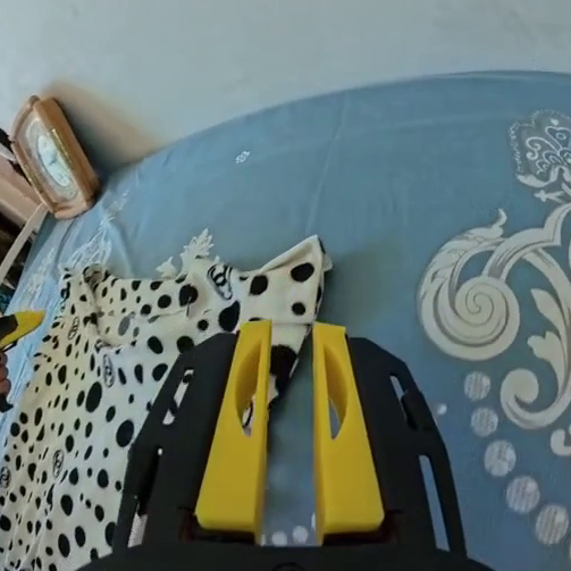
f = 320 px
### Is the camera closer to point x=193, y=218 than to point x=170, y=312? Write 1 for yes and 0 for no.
0

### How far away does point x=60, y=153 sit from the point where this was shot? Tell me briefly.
Maybe 75.0 centimetres.

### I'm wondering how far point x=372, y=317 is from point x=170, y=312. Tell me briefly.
I get 23.5 centimetres.

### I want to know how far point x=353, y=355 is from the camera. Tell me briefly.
9.9 centimetres or so.

